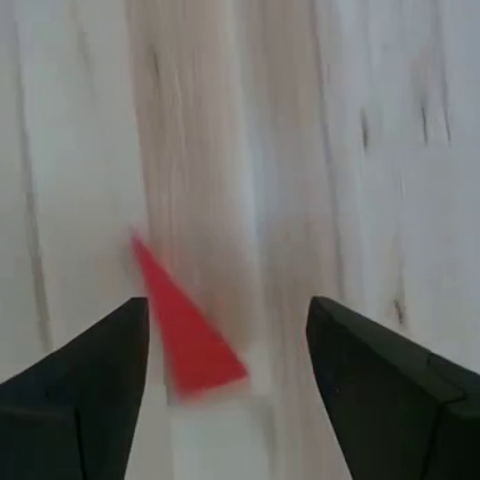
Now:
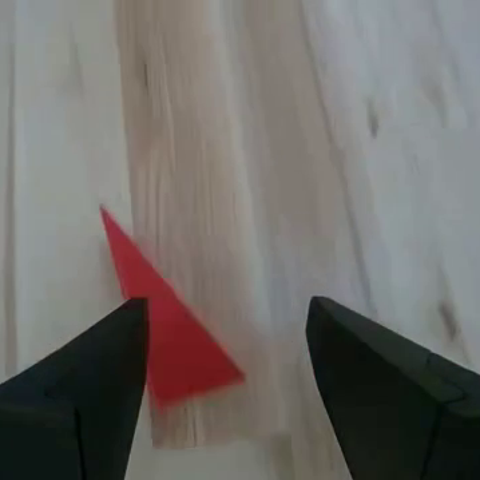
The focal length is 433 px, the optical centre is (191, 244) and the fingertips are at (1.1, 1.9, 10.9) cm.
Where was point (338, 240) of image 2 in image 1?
[325, 243]
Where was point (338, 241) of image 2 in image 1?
[325, 244]
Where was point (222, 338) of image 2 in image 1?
[226, 333]
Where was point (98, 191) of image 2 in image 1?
[115, 194]
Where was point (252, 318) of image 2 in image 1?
[251, 316]
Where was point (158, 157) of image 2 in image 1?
[169, 153]
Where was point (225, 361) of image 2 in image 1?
[231, 358]
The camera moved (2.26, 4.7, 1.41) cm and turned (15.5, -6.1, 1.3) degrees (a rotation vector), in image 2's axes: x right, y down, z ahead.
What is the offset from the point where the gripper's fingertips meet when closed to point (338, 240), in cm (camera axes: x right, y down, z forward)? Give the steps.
Same point in image 1: (325, 243)
Lens distortion: small
Without the rotation = (325, 243) rotated by (-15.5, 6.1, -1.3) degrees = (385, 362)
Parallax in y = 362 - 240 = 122 px
Pixels from centre = 362 - 244 = 118 px
Depth = (focal length × move down - pixels from centre × move ahead) / parallax = (433 × 4.7 - 118 × 1.41) / 122 = (2035.1 - 166.38) / 122 = 1868.72 / 122 = 15.3 cm
Right of the camera = (x - centre x) × depth / focal length = (338 - 191) × 15.3 / 433 = 5.2 cm
Down from the camera = (y - centre y) × depth / focal length = (240 - 244) × 15.3 / 433 = -0.1 cm
Offset = (right, down, depth) - fingertips = (5.2, -0.1, 15.3) - (1.1, 1.9, 10.9) = (4.1, -2.0, 4.4) cm
Would closing now pinch that exact spot? no
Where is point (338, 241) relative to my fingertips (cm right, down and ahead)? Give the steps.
Same point in image 1: (325, 244)
Lens distortion: small
Without the rotation = (325, 244) rotated by (-15.5, 6.1, -1.3) degrees = (385, 363)
Parallax in y = 363 - 241 = 122 px
Pixels from centre = 363 - 244 = 119 px
Depth = (focal length × move down - pixels from centre × move ahead) / parallax = (433 × 4.7 - 119 × 1.41) / 122 = (2035.1 - 167.79) / 122 = 1867.31 / 122 = 15.3 cm
Right of the camera = (x - centre x) × depth / focal length = (338 - 191) × 15.3 / 433 = 5.2 cm
Down from the camera = (y - centre y) × depth / focal length = (241 - 244) × 15.3 / 433 = -0.1 cm
Offset = (right, down, depth) - fingertips = (5.2, -0.1, 15.3) - (1.1, 1.9, 10.9) = (4.1, -2.0, 4.4) cm
Would closing now pinch that exact spot? no
